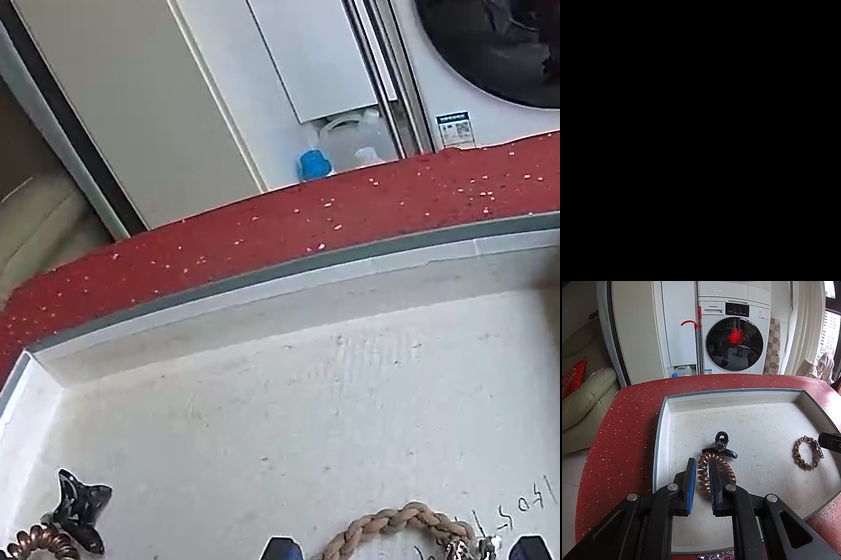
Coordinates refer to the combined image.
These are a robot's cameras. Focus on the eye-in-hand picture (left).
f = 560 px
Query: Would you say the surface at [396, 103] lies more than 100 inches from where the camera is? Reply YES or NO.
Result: NO
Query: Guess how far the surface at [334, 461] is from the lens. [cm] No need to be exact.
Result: 19 centimeters, roughly.
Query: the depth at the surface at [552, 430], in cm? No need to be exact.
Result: 16 centimeters from the camera.
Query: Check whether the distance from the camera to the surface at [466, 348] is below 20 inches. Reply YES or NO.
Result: YES
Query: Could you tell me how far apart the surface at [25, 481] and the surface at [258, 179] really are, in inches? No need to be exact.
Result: It's about 30 inches.
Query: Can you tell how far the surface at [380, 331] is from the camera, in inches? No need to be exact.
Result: Approximately 9 inches.
